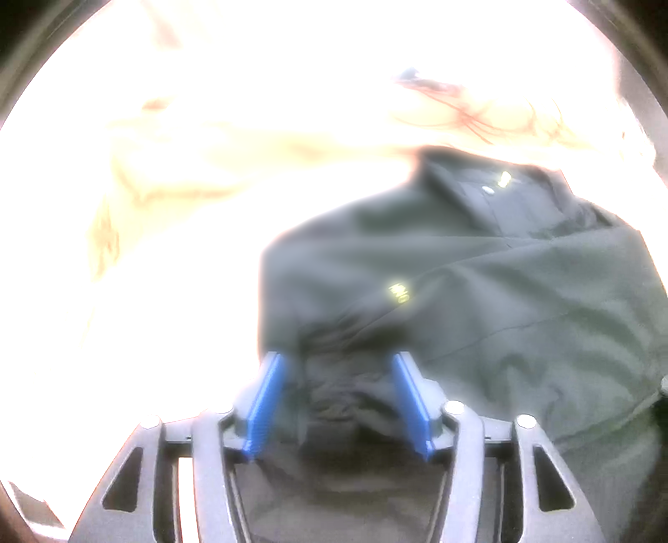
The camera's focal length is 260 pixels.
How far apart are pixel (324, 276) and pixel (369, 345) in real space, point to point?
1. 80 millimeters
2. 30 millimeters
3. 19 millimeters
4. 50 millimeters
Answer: 1. 80 millimeters
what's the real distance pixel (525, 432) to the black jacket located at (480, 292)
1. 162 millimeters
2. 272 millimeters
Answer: 1. 162 millimeters
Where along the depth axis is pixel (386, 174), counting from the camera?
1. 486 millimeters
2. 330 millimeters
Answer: 2. 330 millimeters
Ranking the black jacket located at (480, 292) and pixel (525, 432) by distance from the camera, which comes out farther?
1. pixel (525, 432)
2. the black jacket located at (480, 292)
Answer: 2. the black jacket located at (480, 292)
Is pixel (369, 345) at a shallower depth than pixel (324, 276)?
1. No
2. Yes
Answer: 2. Yes
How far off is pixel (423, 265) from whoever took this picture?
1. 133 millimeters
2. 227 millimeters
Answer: 2. 227 millimeters
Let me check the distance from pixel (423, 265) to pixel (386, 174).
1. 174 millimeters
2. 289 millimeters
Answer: 1. 174 millimeters
